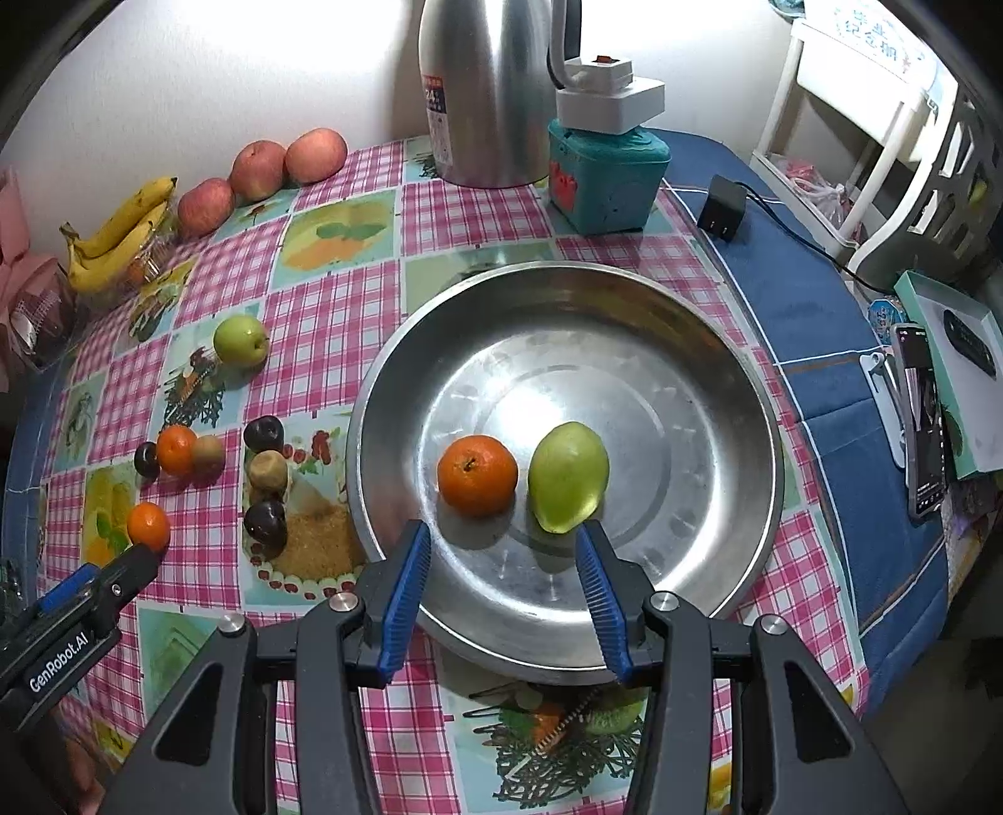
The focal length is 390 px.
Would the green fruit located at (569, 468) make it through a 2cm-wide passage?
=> No
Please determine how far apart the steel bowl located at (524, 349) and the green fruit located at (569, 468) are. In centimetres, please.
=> 9.5cm
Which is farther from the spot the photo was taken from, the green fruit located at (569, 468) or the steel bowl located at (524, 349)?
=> The steel bowl
